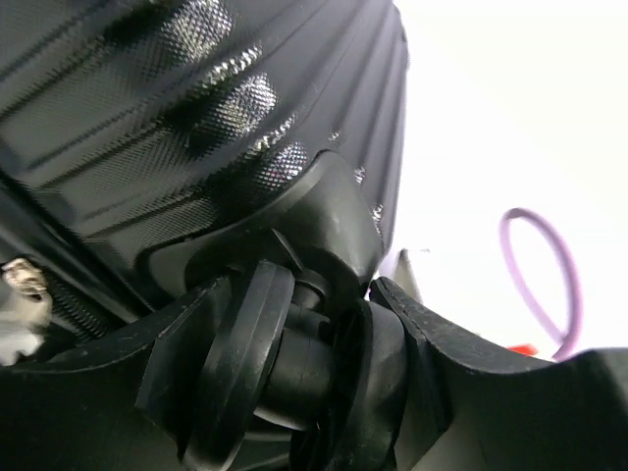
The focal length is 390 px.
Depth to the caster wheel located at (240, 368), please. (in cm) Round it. 8
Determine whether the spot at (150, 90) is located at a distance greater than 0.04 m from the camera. yes
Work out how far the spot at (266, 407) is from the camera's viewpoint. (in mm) 89
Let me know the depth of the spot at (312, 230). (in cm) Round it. 12
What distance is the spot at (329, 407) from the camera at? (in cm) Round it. 9
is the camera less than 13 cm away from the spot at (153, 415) yes
